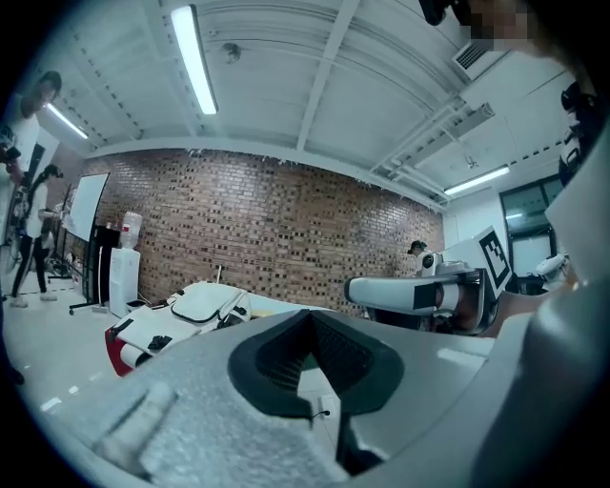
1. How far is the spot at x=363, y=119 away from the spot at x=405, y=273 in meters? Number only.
2.41
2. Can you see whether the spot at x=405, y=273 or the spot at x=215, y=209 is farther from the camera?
spot at x=405, y=273
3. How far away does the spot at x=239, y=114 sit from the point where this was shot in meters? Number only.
1.51
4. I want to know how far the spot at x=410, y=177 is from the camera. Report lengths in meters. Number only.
1.93
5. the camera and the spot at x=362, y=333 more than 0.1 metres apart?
no
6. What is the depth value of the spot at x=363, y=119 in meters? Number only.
1.43
